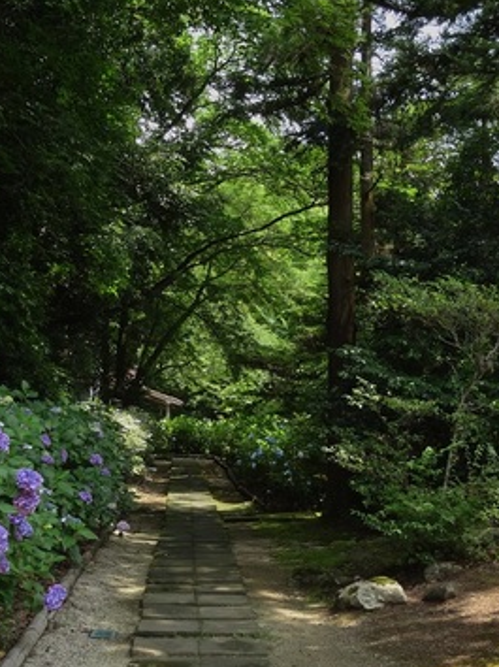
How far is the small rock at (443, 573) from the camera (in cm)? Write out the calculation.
Opposite edges: (423, 574), (463, 569)
Real span ~ 35.2 cm
Span in the image = sqrt((463 - 423)**2 + (574 - 569)**2) = 40 px
Focal length ~ 760 px
Distance = focal length * real span / span in the image = 760 * 35.2 / 40 = 668.8 cm
